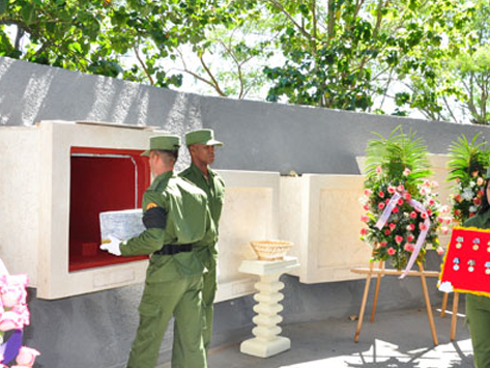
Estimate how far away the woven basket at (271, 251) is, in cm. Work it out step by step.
Edges: (250, 244), (292, 244)
Real span ≈ 32.9 cm
Span in the image = 292 - 250 = 42 px
Focal length ≈ 620 px
Distance from the camera = focal length · real span / span in the image = 620 · 32.9 / 42 = 485.7 cm
